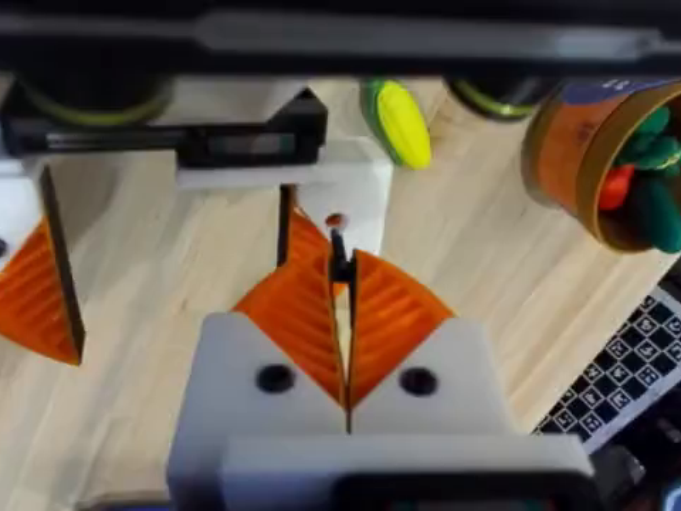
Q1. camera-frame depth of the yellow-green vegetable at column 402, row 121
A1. 378 millimeters.

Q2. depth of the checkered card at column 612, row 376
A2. 1549 millimeters.

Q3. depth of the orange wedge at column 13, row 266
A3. 190 millimeters.

